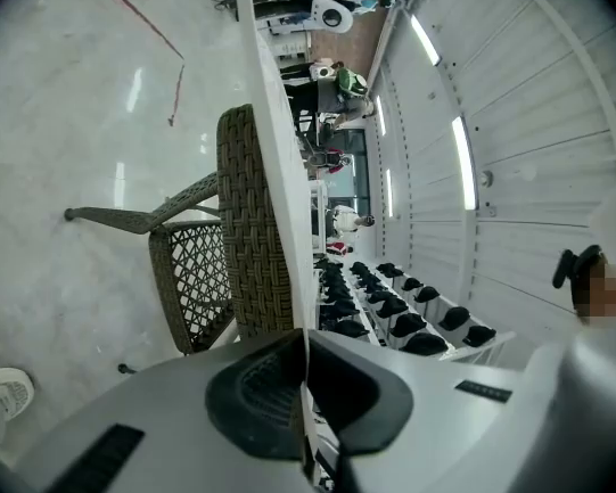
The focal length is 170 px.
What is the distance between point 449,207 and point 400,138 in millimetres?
2758

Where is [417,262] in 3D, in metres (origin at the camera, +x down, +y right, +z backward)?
(0.377, 2.596, -3.711)

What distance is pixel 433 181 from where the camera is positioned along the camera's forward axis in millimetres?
2966

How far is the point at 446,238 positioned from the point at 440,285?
34.91 inches

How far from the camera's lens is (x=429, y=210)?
3.18 m

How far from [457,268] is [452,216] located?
877mm

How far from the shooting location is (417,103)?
290.1 cm

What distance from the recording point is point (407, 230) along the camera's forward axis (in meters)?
4.23

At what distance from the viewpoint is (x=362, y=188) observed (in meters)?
5.45

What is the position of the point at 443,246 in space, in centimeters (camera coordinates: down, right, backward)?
(-0.1, 252.9, -275.9)

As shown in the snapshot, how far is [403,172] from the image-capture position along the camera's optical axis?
416.0 cm

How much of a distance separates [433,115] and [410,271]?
11.787 ft

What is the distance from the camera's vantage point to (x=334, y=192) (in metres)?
5.43

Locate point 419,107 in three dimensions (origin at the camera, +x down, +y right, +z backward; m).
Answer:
(-3.115, 2.536, -2.857)

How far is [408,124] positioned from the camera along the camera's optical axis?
3.52 metres

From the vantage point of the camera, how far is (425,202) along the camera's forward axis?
3.33m
